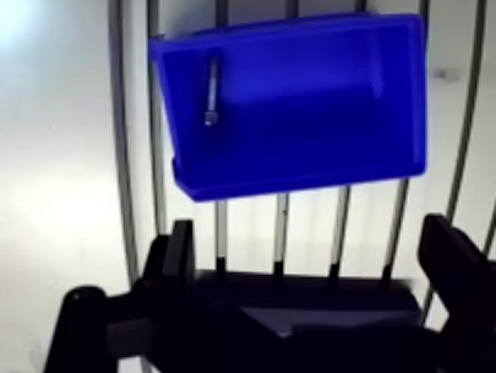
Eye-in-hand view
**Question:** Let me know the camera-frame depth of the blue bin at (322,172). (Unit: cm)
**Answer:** 29.7cm

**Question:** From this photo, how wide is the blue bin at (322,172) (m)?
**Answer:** 0.107m

